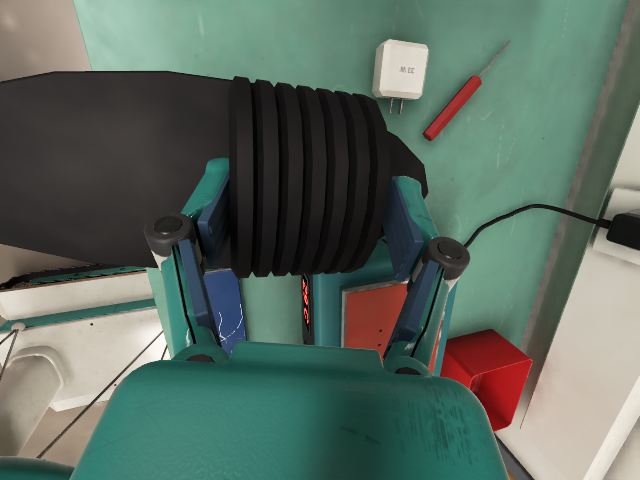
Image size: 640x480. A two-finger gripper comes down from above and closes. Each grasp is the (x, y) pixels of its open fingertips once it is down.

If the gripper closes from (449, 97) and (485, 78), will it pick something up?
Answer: No

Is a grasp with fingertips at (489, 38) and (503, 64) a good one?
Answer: No

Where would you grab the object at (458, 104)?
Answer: [[456, 78], [471, 102]]

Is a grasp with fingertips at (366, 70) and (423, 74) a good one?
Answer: Yes

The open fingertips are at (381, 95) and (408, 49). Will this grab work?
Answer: No

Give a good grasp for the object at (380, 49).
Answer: [[358, 81], [431, 67]]

